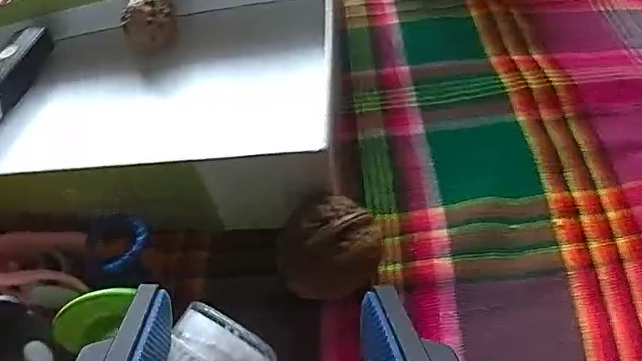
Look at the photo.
> Is the walnut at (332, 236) slimmer than 4cm?
yes
> How far should the walnut at (332, 236) move left/right, up/down and forward/back, in the camera's frame, to reach where the white cap at (215, 353) is?
left 3.0cm; down 2.8cm; back 1.3cm
